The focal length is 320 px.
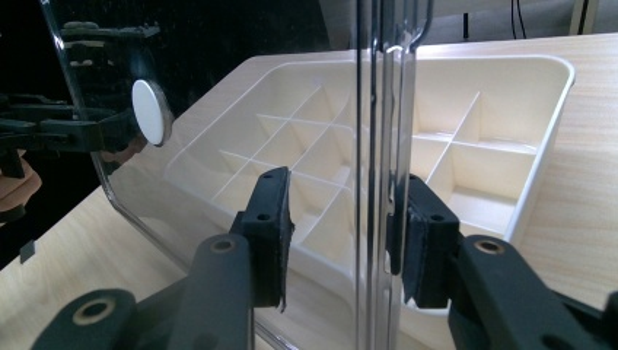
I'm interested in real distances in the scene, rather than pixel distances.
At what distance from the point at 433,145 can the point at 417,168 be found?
34mm

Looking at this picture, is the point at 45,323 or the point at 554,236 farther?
the point at 45,323

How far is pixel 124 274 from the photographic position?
34.5 centimetres

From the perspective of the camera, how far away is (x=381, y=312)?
3.42 inches

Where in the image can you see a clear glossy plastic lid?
(241,64)

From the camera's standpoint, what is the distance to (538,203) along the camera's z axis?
0.22m

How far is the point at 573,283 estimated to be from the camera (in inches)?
7.16

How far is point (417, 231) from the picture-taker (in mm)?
78

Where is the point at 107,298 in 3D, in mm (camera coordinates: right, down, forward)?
(-38, 23, 59)

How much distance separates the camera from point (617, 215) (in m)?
0.20

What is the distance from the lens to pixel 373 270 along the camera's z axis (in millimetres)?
82

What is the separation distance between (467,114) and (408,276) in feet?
0.65

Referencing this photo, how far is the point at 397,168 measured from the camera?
7.4 centimetres

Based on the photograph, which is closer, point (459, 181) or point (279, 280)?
point (279, 280)

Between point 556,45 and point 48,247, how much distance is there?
27.12 inches

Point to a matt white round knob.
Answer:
[150,113]

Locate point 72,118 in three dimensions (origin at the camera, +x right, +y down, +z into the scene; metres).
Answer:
(-0.212, -0.051, 0.282)

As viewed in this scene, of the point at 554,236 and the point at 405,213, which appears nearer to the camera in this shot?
the point at 405,213

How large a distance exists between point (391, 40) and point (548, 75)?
8.41 inches
